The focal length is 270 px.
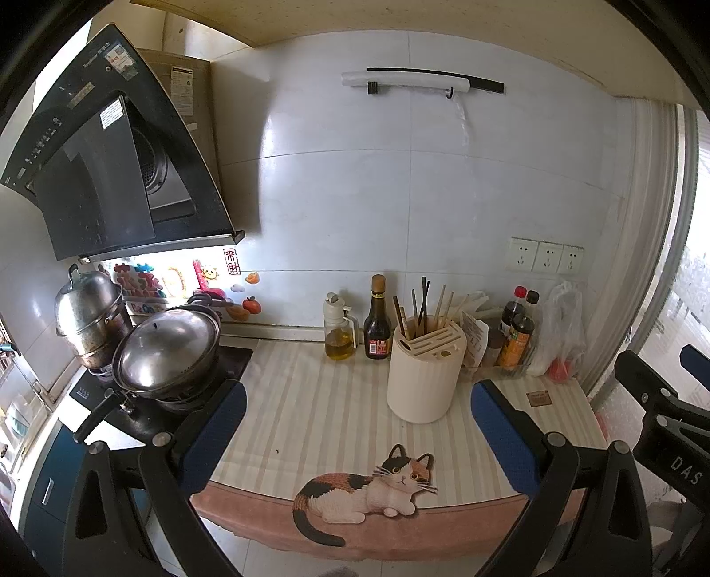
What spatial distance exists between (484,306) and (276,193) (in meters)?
0.609

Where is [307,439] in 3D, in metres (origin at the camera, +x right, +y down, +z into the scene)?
(-0.109, 0.297, 0.528)

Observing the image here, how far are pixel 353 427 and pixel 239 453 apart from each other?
261mm

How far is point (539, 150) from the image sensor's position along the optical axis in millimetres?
451

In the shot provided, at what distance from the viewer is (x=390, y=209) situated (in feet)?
1.902

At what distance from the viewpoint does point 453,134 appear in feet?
1.536

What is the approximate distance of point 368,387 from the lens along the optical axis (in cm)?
64.9

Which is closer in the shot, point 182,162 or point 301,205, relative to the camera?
point 182,162

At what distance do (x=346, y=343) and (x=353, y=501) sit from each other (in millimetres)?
403

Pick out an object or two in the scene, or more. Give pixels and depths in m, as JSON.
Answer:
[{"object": "cream utensil holder", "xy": [422, 373], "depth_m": 0.467}, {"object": "striped mat", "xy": [311, 400], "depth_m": 0.619}, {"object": "steel pots", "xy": [167, 351], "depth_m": 0.521}, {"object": "dark sauce bottle", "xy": [377, 326], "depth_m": 0.673}, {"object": "oil bottle", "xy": [340, 329], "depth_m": 0.683}, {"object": "chopsticks", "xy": [424, 302], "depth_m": 0.551}]

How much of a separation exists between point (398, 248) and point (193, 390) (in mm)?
615

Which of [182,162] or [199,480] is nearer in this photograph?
[199,480]

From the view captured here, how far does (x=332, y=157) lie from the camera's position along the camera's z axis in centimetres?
52.2

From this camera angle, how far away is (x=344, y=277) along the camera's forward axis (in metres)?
0.685

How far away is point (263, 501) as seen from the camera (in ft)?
1.305

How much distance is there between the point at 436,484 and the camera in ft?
1.407

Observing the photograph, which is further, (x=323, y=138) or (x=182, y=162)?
(x=323, y=138)

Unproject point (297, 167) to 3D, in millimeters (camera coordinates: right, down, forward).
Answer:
(-134, -295, 539)
